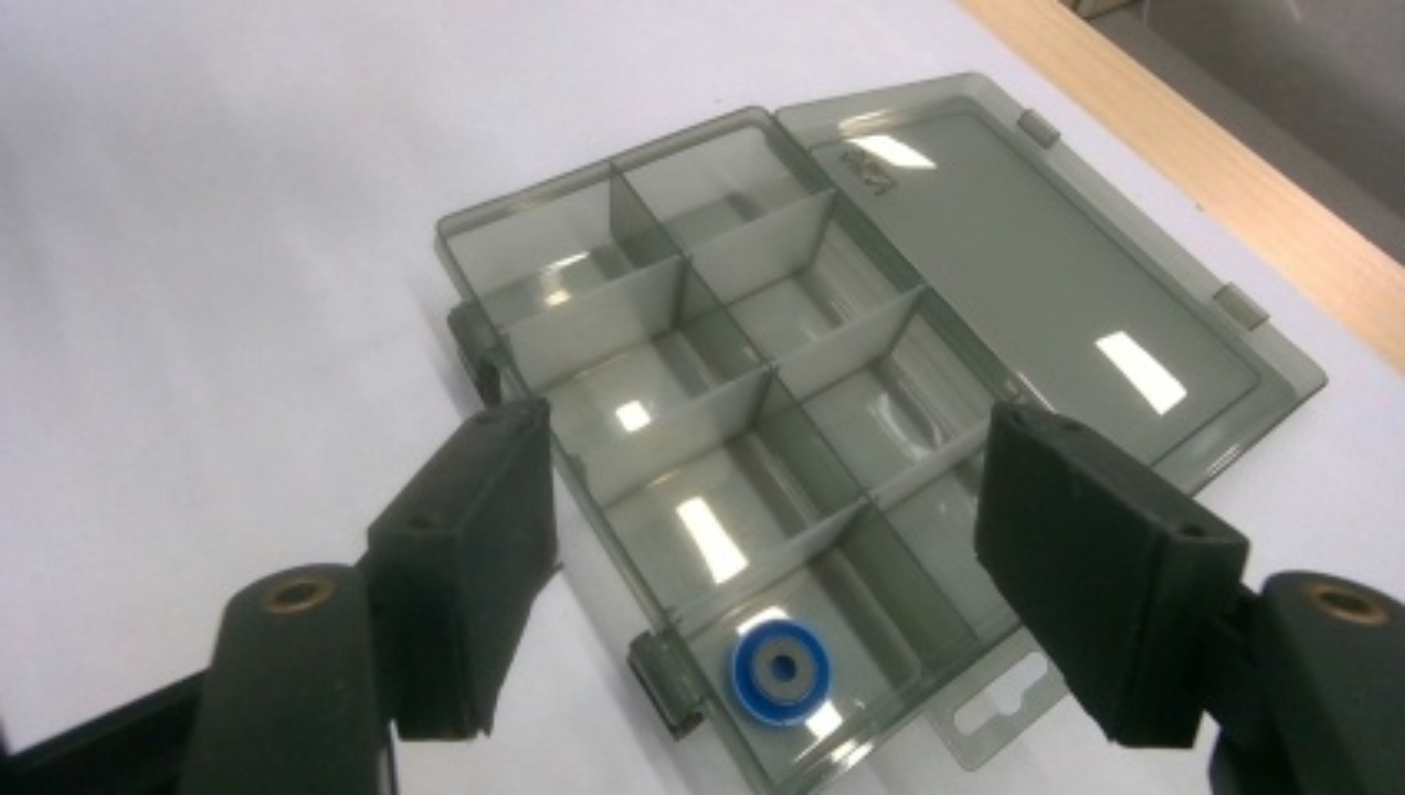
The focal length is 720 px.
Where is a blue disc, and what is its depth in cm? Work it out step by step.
Pixel: (777, 657)
Opposite edges: (782, 621), (782, 723)
Apparent size = 723 - 621 = 102 px
Real size ≈ 2.7 cm
Depth = focal length × real size / apparent size = 720 × 2.7 / 102 = 19.1 cm
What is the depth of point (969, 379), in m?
0.267
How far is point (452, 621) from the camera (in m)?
0.068
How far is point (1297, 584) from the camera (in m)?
0.064
